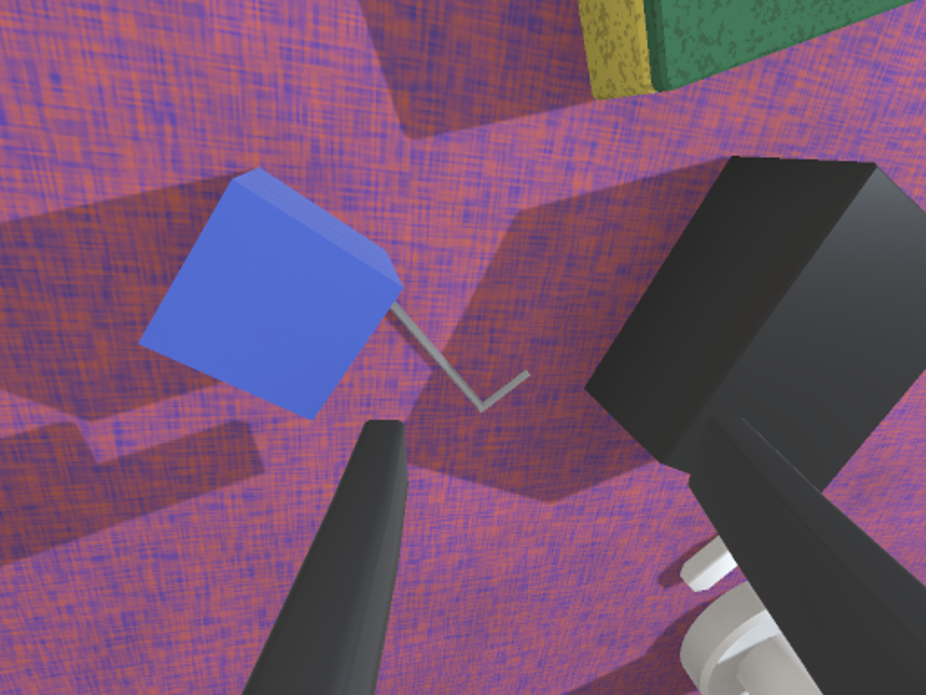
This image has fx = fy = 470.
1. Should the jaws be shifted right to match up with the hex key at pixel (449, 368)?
nope
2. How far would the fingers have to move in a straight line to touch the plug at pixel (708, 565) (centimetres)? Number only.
19
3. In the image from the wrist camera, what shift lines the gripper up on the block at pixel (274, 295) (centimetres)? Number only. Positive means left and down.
(+6, -4)
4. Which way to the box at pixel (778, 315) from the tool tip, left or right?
right
